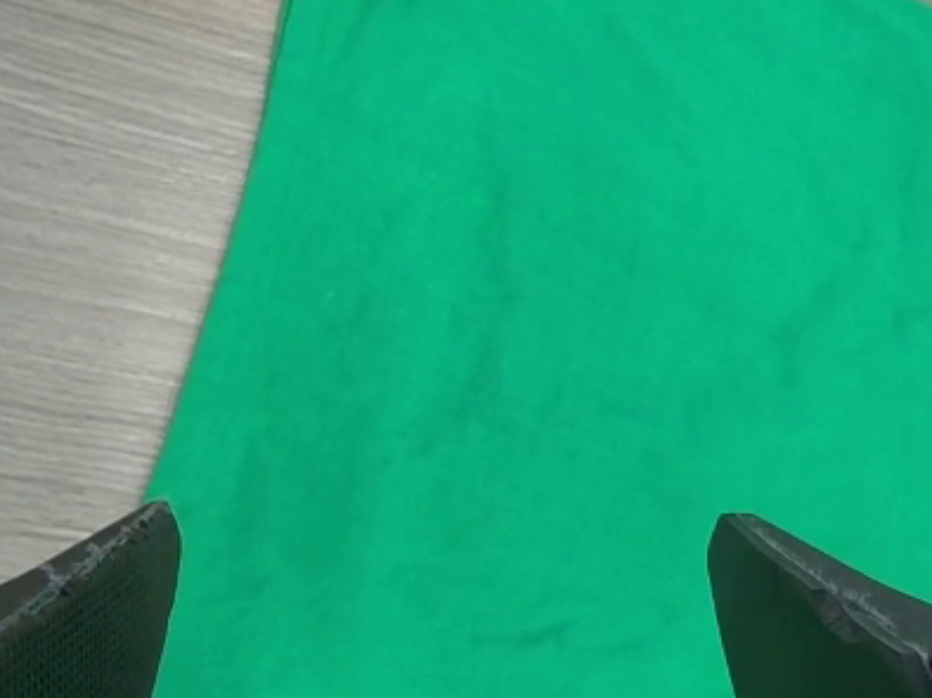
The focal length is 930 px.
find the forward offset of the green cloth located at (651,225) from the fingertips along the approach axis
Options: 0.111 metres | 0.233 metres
0.233 metres
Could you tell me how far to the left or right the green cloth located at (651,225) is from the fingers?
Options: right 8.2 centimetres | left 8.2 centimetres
right 8.2 centimetres
